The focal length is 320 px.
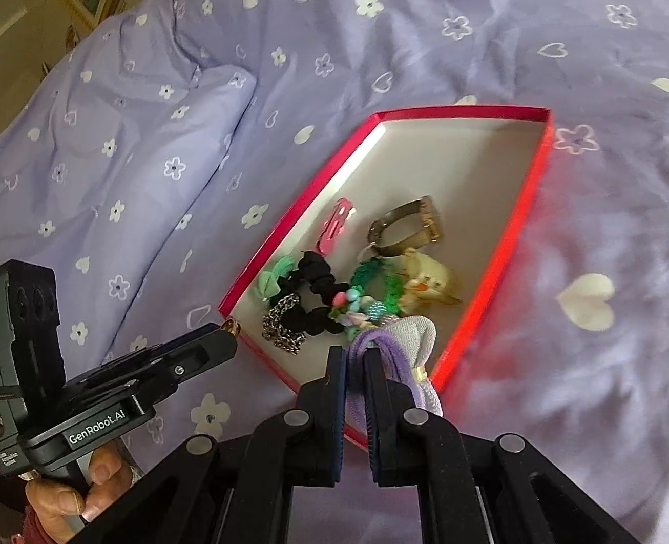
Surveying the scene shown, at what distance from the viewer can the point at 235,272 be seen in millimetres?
352

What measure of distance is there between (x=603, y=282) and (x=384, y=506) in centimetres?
16.5

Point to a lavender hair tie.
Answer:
[377,339]

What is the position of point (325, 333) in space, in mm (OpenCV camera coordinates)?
(-7, 46, 233)

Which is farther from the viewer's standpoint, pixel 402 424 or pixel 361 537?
pixel 361 537

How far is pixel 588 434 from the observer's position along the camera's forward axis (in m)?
0.093

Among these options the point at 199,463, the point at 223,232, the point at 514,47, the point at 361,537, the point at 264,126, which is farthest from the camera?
the point at 264,126

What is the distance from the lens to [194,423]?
0.234 m

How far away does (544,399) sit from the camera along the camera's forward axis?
0.387 ft

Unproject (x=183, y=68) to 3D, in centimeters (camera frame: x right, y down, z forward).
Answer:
(-41.5, -54.4, 64.9)

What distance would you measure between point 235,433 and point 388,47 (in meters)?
0.506

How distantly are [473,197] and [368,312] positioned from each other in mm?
124

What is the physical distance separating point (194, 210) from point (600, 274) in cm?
61.1

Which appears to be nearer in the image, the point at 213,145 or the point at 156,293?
the point at 156,293

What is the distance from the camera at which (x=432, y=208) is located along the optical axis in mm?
216

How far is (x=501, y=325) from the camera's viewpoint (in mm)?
157

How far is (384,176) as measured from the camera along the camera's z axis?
304 mm

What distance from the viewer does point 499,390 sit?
0.136 metres
